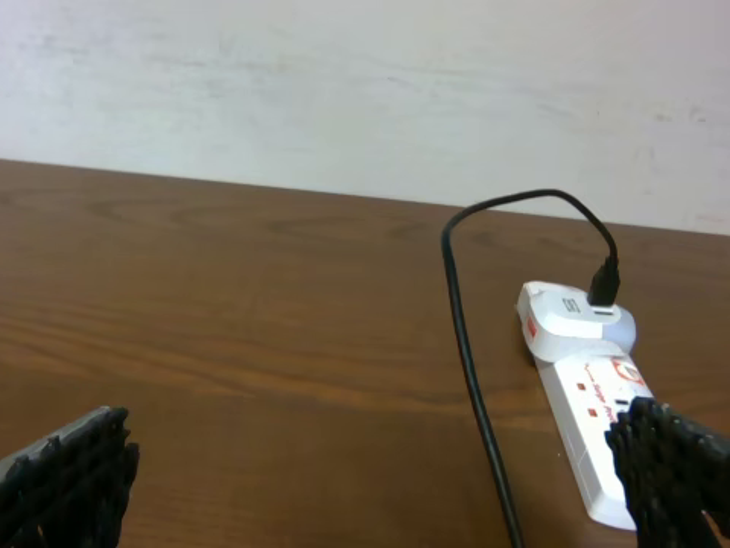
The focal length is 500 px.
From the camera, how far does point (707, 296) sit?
1.552 ft

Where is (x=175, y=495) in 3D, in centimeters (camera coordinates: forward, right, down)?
(26.0, -10.1, 11.8)

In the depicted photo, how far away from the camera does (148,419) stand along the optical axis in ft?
0.99

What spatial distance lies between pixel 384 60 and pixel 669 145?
341mm

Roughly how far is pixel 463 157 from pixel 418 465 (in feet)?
1.31

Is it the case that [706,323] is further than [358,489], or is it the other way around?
[706,323]

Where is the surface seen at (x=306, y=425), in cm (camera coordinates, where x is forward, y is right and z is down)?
(30.6, -3.6, 9.4)

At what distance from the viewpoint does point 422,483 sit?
0.28 m

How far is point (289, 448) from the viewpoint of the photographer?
0.29 meters

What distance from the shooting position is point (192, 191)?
1.949ft

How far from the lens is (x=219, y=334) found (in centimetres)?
37.4

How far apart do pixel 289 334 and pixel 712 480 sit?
12.90 inches

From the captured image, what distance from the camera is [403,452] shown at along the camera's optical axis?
0.966 ft

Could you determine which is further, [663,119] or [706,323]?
[663,119]

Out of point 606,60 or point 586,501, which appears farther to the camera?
point 606,60

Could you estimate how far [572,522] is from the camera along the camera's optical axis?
10.35 inches

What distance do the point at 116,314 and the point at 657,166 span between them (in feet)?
1.95

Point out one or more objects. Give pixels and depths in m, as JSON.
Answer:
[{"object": "white adapter", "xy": [571, 311], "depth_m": 0.335}]
